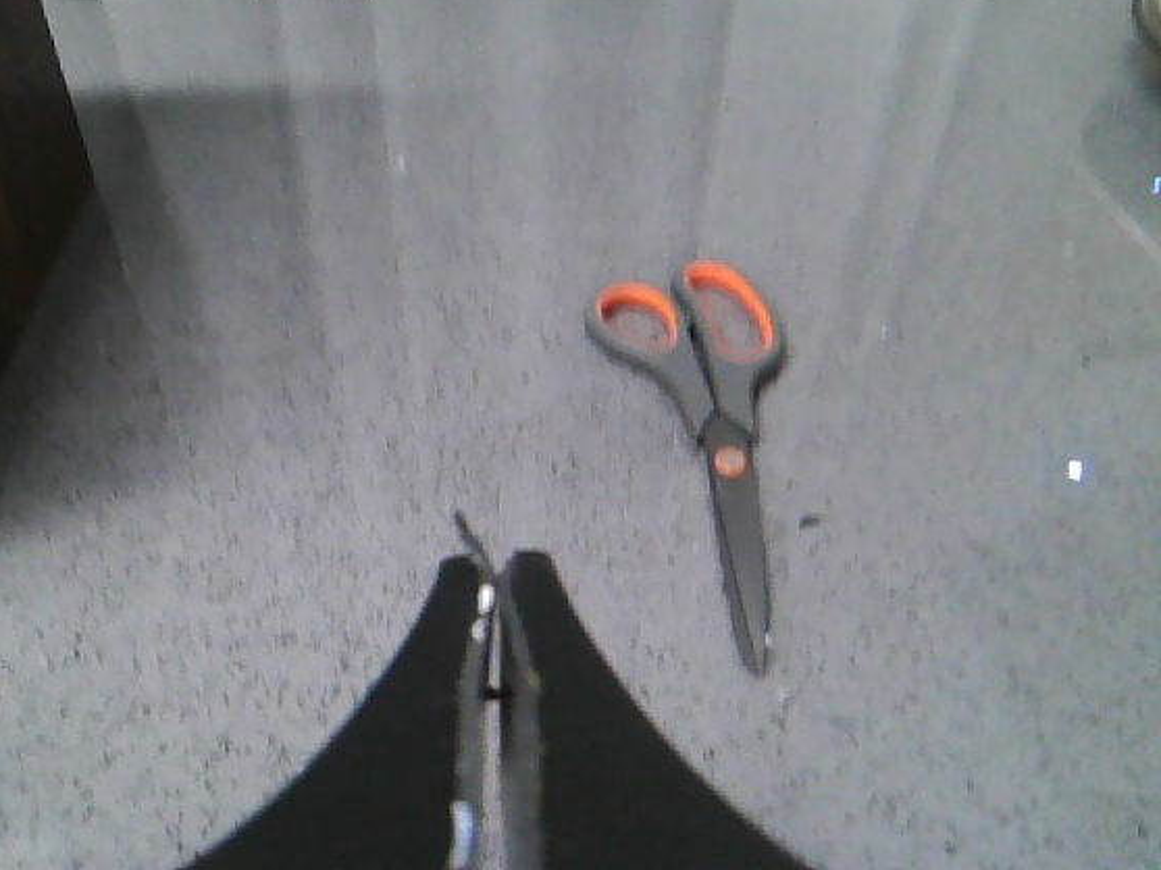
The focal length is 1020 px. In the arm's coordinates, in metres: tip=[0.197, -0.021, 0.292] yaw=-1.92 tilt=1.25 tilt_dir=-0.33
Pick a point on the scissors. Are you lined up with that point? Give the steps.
Scissors: pixel (706, 338)
Where the gripper would land if lowered vertically: below the image
Offset right in the image ≈ 0.075 m
Offset up in the image ≈ 0.251 m
Image right, in the arm's axes = (cos(yaw), sin(yaw)) = (cos(-1.92), sin(-1.92)) = (-0.342, -0.940)
Image up, in the arm's axes = (-sin(yaw), cos(yaw)) = (0.940, -0.342)
Move = offset right · image right + offset up · image up = 0.075 · (-0.342, -0.940) + 0.251 · (0.940, -0.342) = (0.210, -0.156) m
Goal = tip + move = (0.197, -0.021) + (0.210, -0.156) = (0.407, -0.177) m
Length of the move = √(0.210² + (-0.156)²) = 0.262 m
Lined up (within 0.02 m)? 0.262 ≥ 0.02, so no
